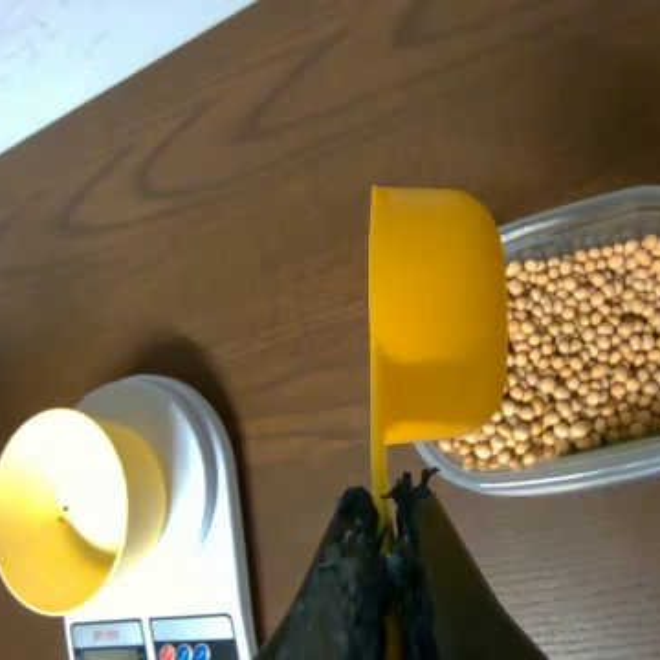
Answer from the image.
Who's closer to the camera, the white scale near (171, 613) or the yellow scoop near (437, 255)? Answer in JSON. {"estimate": "yellow scoop"}
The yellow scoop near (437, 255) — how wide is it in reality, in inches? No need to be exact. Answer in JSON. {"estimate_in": 1}
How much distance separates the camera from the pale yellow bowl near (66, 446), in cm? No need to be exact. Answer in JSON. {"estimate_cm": 38}
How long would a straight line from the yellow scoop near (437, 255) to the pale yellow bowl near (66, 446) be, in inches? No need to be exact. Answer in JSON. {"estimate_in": 14}
